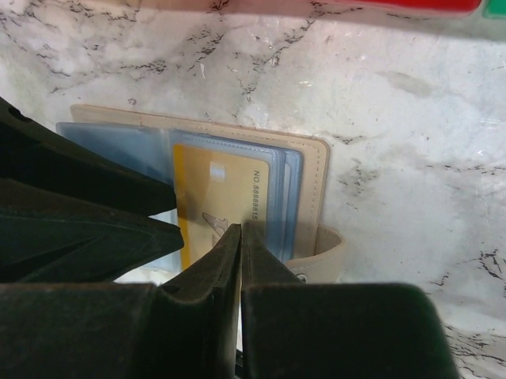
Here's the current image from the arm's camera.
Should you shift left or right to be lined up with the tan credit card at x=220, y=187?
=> Left
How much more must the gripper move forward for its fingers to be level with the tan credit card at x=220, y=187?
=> 19 mm
